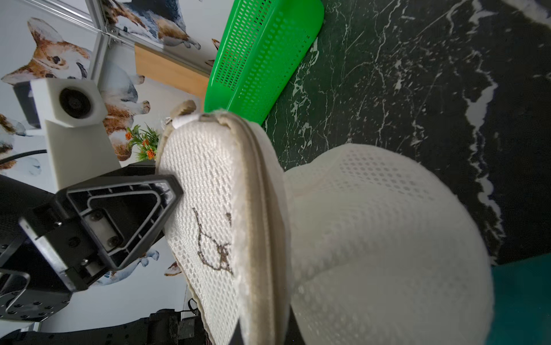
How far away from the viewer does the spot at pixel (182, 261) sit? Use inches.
About 6.5 inches.
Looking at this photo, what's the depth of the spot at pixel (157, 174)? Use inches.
Looks like 5.9 inches.
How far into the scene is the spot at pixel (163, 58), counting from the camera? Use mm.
603 millimeters or so.
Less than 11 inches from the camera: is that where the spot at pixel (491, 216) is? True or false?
True
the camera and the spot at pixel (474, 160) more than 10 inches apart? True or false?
False
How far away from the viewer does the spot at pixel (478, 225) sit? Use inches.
The spot at pixel (478, 225) sits about 5.2 inches away.
